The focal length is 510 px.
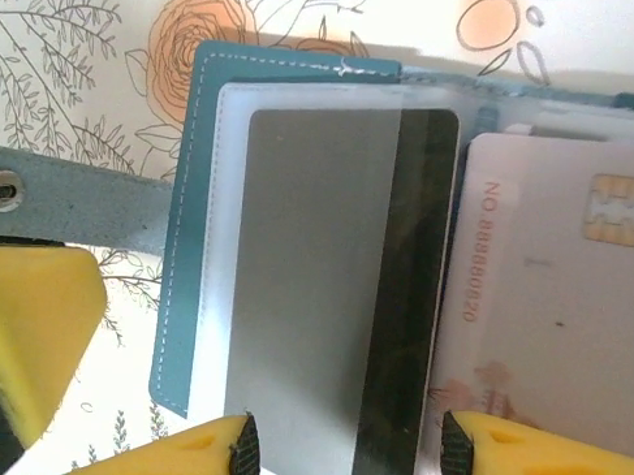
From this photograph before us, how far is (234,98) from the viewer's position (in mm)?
125

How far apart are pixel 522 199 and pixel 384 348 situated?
0.130 feet

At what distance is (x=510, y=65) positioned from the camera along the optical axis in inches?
4.04

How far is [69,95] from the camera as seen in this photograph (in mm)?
173

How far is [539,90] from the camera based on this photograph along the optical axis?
0.10 meters

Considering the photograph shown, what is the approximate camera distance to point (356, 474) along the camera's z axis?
107 millimetres

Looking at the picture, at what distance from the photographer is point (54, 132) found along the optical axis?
17.8 cm

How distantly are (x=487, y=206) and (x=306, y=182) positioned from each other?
0.04 meters

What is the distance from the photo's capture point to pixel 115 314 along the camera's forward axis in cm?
16.6

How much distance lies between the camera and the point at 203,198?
131mm

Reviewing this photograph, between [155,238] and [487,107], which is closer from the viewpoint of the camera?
[487,107]

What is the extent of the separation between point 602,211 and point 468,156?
25 millimetres

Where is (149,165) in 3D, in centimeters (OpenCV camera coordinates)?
(-5.0, -2.2, 15.6)

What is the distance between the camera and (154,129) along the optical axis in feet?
0.51

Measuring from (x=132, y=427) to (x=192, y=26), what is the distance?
12.4 cm

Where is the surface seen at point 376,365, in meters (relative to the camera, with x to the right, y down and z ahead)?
(0.012, 0.026, 0.103)

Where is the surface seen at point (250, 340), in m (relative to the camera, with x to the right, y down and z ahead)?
(-0.016, 0.025, 0.123)

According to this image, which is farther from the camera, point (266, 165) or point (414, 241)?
point (266, 165)

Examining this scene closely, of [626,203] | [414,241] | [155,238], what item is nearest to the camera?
[626,203]

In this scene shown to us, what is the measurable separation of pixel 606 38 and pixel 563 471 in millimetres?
78

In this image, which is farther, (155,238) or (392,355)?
(155,238)

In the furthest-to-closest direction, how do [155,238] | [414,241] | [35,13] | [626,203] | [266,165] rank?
[35,13]
[155,238]
[266,165]
[414,241]
[626,203]

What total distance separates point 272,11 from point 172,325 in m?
0.09
